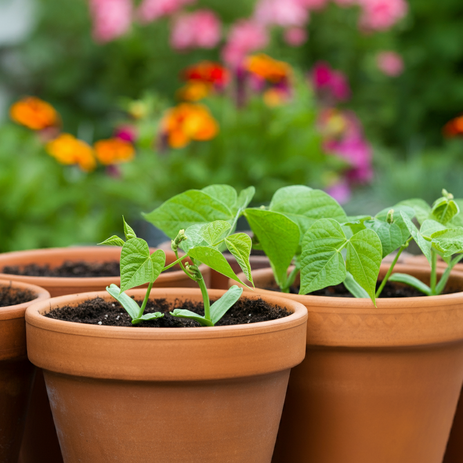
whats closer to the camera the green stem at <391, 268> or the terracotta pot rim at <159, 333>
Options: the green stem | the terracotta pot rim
the terracotta pot rim
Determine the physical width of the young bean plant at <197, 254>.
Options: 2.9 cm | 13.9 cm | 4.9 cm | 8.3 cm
8.3 cm
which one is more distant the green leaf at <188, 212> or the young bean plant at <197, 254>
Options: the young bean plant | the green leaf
the green leaf
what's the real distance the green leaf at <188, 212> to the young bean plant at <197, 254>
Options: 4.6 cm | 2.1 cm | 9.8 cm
9.8 cm
